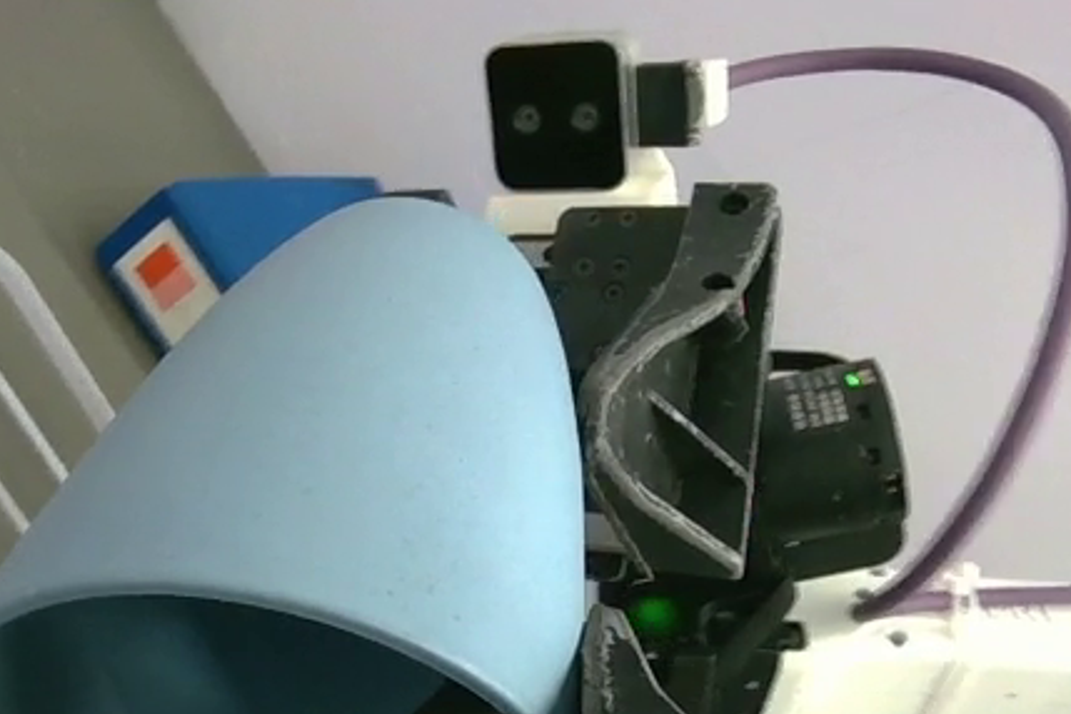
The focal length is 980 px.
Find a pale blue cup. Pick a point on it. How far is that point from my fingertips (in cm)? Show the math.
Where the fingertips would meet: pixel (553, 629), depth ~ 14.9 cm
Pale blue cup: pixel (325, 520), depth ~ 10.2 cm
Forward = object depth - fingertip depth = 10.2 - 14.9 = -4.7 cm
Right of the fingertips ~ -2.4 cm
Down from the fingertips ~ -1.7 cm
Distance = sqrt(forward**2 + right**2 + down**2) = sqrt((-4.7)**2 + (-2.4)**2 + (-1.7)**2) = 5.5 cm
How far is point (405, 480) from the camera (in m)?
0.111
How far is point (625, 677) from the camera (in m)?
0.111
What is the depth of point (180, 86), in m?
0.742
